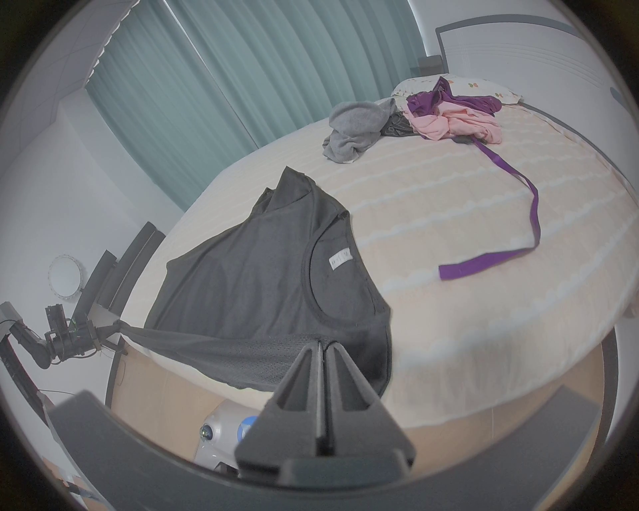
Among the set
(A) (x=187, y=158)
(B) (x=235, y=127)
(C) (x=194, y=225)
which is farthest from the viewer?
(A) (x=187, y=158)

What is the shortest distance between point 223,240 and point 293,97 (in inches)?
58.00

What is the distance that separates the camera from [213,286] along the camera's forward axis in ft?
1.009

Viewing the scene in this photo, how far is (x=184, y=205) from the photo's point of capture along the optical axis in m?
2.104

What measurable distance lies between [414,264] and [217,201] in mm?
807

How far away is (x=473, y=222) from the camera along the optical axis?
0.577 feet

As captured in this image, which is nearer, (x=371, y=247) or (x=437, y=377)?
(x=437, y=377)

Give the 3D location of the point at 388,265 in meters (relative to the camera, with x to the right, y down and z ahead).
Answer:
(0.082, 0.013, 0.196)

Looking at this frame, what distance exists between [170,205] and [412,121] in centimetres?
293.0

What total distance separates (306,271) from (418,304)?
5.78 inches

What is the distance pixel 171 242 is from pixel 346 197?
881 millimetres

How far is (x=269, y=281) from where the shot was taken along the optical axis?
254 millimetres

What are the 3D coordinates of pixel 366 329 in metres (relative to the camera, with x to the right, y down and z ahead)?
(0.045, 0.070, 0.150)

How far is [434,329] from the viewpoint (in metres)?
0.134

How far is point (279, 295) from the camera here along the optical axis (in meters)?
0.230

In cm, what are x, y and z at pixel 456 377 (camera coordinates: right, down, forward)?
(11.8, 10.5, 10.4)

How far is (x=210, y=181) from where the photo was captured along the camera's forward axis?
180.6cm

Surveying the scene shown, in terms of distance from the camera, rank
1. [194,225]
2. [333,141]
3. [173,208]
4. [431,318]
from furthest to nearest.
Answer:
1. [173,208]
2. [194,225]
3. [333,141]
4. [431,318]

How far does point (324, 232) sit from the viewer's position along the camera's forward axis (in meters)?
0.272

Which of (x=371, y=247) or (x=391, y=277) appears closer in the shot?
(x=391, y=277)

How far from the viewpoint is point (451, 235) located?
0.594 feet

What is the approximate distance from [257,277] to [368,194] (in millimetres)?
237

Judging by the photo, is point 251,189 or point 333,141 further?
point 251,189
